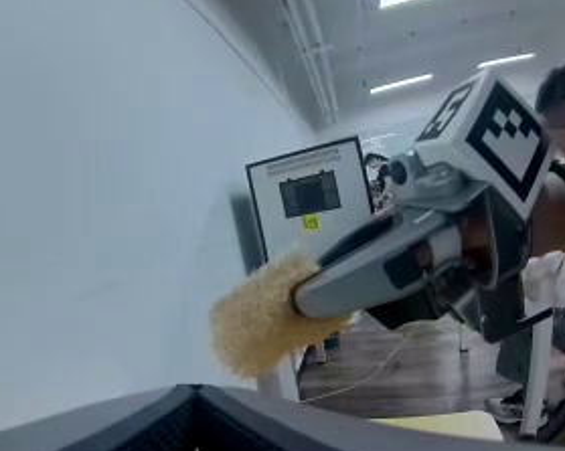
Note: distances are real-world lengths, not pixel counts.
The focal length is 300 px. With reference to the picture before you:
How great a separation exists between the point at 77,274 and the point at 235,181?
0.912 metres

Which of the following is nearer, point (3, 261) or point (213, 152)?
point (3, 261)

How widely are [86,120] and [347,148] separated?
0.847m

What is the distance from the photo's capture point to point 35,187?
388 millimetres

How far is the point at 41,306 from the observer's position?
14.31 inches

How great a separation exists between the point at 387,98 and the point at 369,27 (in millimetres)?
1703

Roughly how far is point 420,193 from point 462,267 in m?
0.059

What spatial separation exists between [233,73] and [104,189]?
4.421ft

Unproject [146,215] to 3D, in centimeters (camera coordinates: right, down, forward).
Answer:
(-32.2, -2.6, 67.8)

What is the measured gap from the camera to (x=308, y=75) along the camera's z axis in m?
3.645

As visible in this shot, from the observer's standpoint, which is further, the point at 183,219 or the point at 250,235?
the point at 250,235

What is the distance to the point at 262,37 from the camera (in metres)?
2.804

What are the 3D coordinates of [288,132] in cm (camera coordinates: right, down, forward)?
(7.7, -88.1, 288.5)

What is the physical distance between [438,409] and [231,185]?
1.433 metres

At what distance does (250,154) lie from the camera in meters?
1.580

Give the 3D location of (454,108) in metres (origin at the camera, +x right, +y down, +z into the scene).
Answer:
(0.119, -0.077, 0.198)

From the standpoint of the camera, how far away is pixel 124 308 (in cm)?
54.9

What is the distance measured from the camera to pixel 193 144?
0.982m

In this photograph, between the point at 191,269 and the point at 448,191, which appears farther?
the point at 191,269

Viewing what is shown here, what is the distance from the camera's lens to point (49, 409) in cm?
33.3

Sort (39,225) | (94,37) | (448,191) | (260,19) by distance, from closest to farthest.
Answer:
(448,191), (39,225), (94,37), (260,19)

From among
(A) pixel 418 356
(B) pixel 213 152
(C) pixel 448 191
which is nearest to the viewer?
(C) pixel 448 191

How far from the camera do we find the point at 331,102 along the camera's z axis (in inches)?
176.55
